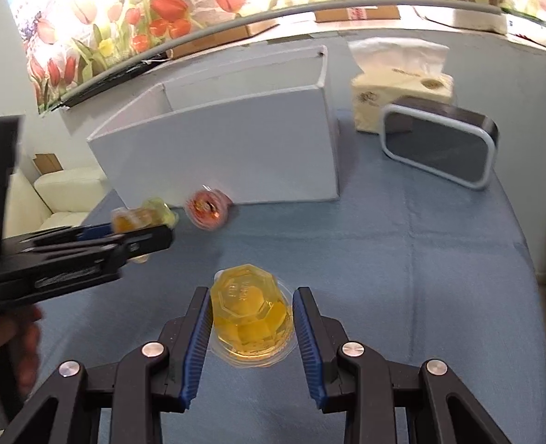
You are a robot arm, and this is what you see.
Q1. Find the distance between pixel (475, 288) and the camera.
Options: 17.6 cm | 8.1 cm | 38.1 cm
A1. 17.6 cm

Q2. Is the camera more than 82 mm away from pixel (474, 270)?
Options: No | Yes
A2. Yes

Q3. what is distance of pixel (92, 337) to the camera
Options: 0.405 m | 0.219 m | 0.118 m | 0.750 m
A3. 0.219 m

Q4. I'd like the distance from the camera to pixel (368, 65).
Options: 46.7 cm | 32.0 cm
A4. 32.0 cm

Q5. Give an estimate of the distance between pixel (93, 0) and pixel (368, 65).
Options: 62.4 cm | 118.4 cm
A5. 62.4 cm

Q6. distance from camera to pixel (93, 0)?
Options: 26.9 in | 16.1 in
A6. 16.1 in

